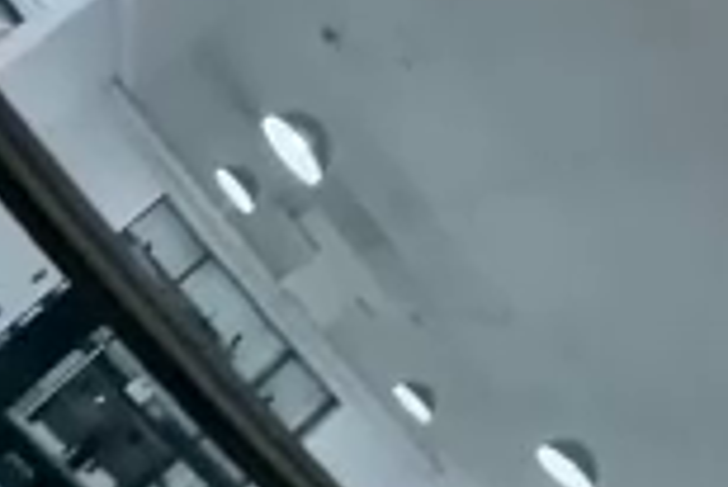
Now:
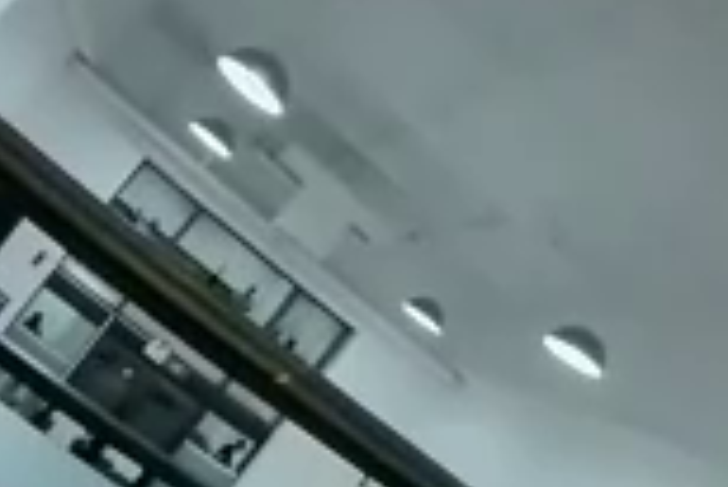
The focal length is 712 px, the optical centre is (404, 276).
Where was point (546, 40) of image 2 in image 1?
[596, 157]
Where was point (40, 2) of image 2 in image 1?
[92, 24]
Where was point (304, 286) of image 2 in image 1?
[298, 349]
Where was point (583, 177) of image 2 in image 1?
[608, 296]
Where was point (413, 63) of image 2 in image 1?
[456, 155]
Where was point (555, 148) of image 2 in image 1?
[585, 264]
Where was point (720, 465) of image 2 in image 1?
out of view
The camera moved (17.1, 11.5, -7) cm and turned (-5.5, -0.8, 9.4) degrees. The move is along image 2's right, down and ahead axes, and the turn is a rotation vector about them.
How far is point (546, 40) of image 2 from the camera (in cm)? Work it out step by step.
Same point in image 1: (596, 157)
Lens distortion: too large to triangulate
Depth by eye ~ 363.1 cm
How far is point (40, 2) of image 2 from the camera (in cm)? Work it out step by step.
Same point in image 1: (92, 24)
Lens distortion: too large to triangulate
Depth by eye ~ 494.3 cm
